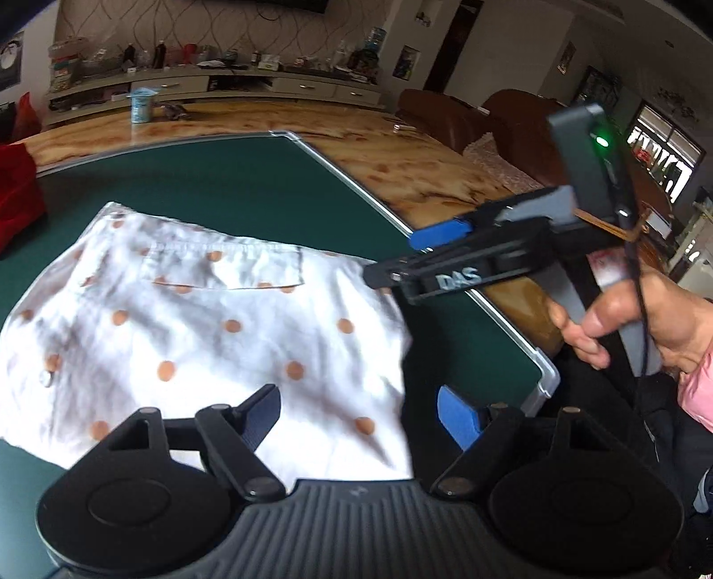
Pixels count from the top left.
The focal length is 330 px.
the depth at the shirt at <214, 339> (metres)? Approximately 0.19 metres
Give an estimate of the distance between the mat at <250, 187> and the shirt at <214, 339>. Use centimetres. Approximately 25 centimetres
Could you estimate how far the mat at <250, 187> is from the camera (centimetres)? Approximately 38 centimetres
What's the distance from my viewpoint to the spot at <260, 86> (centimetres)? Approximately 168 centimetres
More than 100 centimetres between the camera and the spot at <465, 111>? Yes
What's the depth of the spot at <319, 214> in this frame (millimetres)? Approximately 380 millimetres
